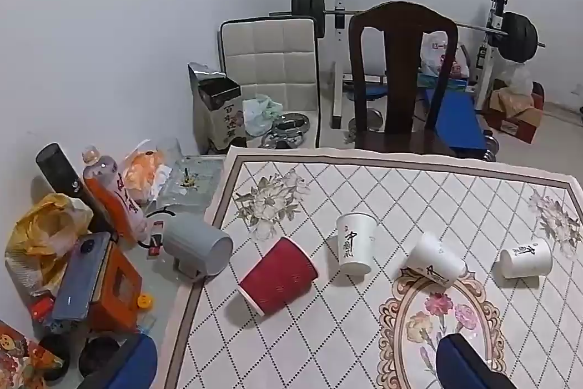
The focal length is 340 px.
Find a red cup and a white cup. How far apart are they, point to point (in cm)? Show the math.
Red cup: pixel (284, 274), depth ≈ 49.7 cm
White cup: pixel (354, 226), depth ≈ 54.2 cm
Offset across the image ≈ 13.2 cm
Depth offset = 54.2 − 49.7 = 4.5 cm
Total distance = √(offset across the image² + depth offset²) = √(13.2² + 4.5²) = 13.9 cm
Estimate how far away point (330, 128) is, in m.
1.991
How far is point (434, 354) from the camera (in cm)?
46.4
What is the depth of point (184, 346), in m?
0.503
